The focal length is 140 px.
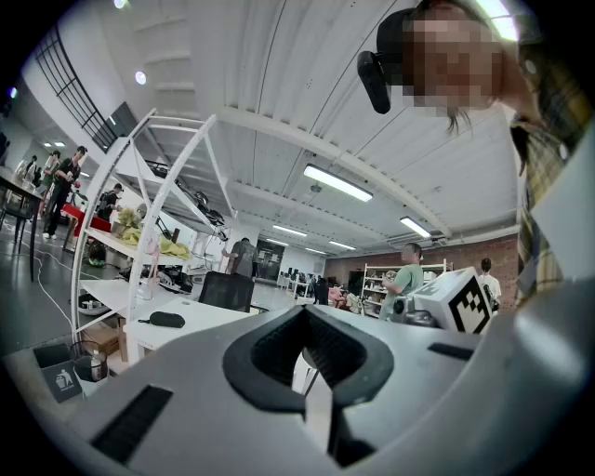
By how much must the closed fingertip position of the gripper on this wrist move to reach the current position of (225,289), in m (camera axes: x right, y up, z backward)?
(-0.725, -0.469, -1.110)

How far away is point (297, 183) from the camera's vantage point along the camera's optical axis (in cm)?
284.2

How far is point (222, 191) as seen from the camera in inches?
58.40

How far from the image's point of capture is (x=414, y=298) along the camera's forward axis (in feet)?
0.424

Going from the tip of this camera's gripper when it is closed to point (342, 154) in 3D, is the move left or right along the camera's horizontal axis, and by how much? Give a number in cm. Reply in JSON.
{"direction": "right", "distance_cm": 58.2}

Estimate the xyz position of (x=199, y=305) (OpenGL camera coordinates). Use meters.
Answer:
(-0.712, -0.497, -0.816)

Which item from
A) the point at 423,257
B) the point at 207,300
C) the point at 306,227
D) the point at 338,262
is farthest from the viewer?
the point at 338,262

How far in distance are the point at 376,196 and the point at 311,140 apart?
1729 mm

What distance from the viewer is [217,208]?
2171 millimetres

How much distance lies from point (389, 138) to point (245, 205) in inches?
165.83

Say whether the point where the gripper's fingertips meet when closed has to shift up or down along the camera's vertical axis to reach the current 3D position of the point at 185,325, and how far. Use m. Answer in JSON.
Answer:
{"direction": "down", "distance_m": 0.397}

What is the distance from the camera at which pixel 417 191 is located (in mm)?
2029

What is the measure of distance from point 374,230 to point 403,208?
1494 millimetres

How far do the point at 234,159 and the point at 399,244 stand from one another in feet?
16.592

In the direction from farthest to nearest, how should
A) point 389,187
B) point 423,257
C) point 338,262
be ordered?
point 338,262
point 423,257
point 389,187

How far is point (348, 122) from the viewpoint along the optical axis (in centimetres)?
138.3

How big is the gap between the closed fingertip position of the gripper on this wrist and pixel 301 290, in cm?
541.9

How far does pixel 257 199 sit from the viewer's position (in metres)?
3.885

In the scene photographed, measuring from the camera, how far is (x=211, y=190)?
1.537m

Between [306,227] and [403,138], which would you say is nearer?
[403,138]

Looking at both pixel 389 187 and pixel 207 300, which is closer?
pixel 207 300

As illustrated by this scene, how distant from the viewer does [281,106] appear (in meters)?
1.355

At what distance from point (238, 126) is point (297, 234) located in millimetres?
3899

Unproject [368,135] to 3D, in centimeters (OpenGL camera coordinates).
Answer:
(87.3, 127.6, -146.2)

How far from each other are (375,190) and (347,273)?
3858mm

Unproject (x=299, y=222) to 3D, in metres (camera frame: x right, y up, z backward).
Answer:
(0.002, 0.448, -4.842)

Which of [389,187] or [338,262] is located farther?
[338,262]
